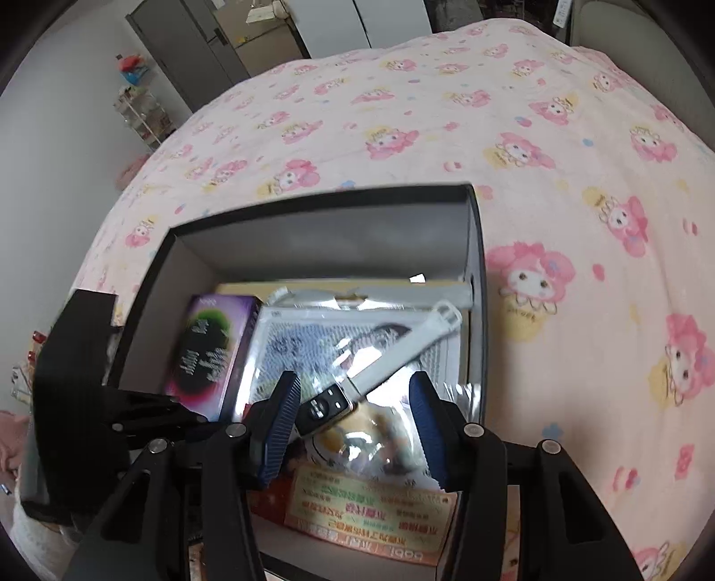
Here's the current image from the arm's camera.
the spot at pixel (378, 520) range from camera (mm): 131
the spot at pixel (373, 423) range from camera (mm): 164
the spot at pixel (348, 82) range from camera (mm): 506
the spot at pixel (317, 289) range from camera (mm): 242
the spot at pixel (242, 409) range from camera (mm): 199
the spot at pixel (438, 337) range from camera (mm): 178
